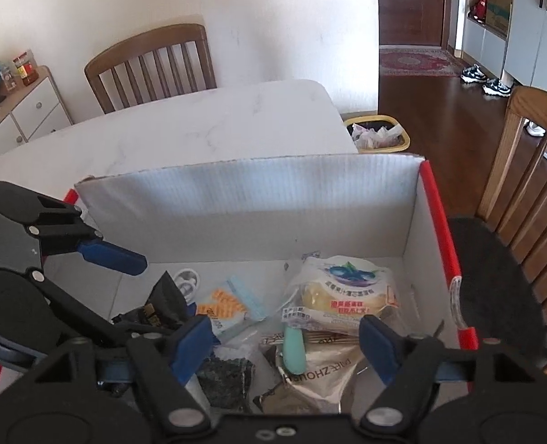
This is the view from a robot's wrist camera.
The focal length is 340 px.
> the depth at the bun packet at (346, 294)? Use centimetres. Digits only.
20.4
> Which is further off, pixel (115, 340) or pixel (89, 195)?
pixel (89, 195)
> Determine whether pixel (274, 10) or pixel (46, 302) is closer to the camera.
pixel (46, 302)
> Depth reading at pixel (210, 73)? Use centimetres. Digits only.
110.2
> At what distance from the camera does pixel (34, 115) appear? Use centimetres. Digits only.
98.4
